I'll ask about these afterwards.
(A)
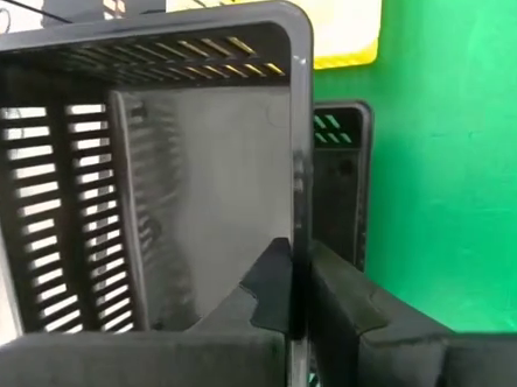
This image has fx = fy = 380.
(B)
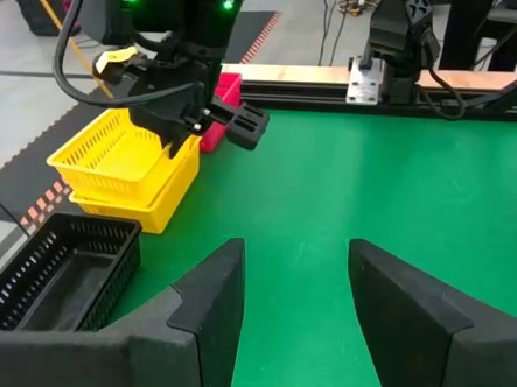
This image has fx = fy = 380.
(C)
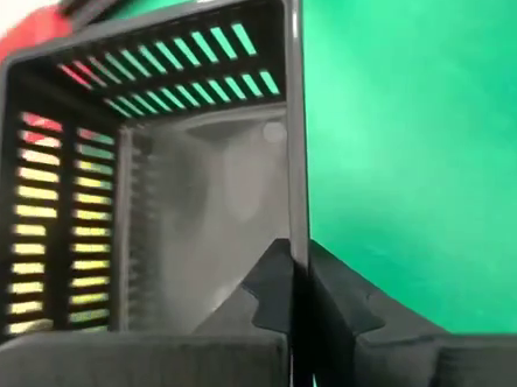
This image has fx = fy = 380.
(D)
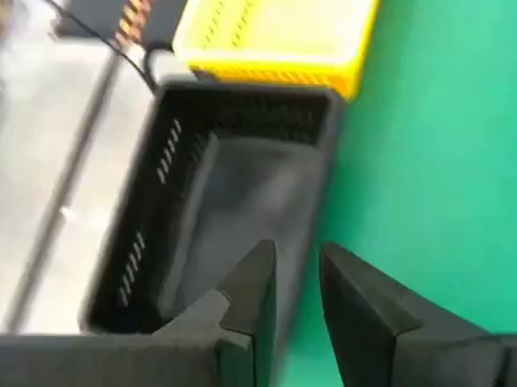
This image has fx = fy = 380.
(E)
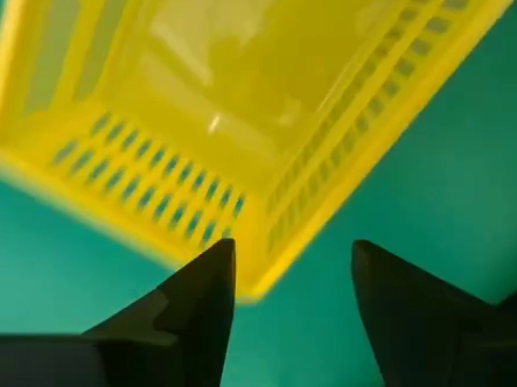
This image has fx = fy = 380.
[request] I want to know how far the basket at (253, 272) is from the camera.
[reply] About 16.0 cm
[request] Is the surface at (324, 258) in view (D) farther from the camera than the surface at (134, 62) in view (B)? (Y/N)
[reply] N
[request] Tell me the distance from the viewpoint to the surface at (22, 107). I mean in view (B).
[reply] About 256.4 cm
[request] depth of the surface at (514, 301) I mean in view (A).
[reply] About 16.8 cm
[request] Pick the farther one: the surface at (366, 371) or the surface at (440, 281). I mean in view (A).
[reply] The surface at (440, 281)
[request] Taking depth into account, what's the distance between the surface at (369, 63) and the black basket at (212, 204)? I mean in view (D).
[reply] About 14.1 cm
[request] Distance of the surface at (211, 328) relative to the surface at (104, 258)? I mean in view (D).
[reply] About 17.7 cm
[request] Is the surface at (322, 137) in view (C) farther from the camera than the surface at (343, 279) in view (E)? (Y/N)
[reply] Y
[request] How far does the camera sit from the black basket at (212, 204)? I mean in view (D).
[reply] About 26.1 cm
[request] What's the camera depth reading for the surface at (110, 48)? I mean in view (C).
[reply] About 13.6 cm
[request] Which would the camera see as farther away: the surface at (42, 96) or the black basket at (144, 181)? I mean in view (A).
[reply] The black basket at (144, 181)
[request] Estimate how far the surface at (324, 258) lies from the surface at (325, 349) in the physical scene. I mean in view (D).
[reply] About 14.2 cm
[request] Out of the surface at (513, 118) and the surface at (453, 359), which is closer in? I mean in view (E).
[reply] The surface at (453, 359)
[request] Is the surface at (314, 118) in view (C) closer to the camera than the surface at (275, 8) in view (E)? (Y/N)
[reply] N
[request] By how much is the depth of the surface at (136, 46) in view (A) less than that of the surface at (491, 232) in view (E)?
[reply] 8.0 cm
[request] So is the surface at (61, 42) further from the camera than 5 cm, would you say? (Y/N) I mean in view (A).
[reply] Y
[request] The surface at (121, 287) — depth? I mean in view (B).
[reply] About 38.5 cm
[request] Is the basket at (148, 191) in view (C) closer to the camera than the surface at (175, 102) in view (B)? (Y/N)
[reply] Y
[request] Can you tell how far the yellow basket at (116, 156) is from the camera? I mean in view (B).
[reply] About 51.2 cm
